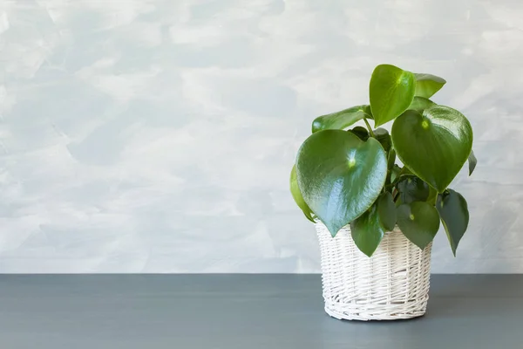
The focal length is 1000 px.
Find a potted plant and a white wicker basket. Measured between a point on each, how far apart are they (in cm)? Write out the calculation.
Potted plant: pixel (383, 194), depth: about 123.2 cm
White wicker basket: pixel (374, 277), depth: about 127.4 cm
Offset across the image: about 10.7 cm
Depth offset = 127.4 - 123.2 = 4.2 cm
Distance = sqrt(offset across the image^2 + depth offset^2) = sqrt(10.7^2 + 4.2^2) = 11.5 cm
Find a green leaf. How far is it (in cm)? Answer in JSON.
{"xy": [340, 175], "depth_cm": 118.6}
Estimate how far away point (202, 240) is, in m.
1.638
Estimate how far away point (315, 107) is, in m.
1.626
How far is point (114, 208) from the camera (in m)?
1.643
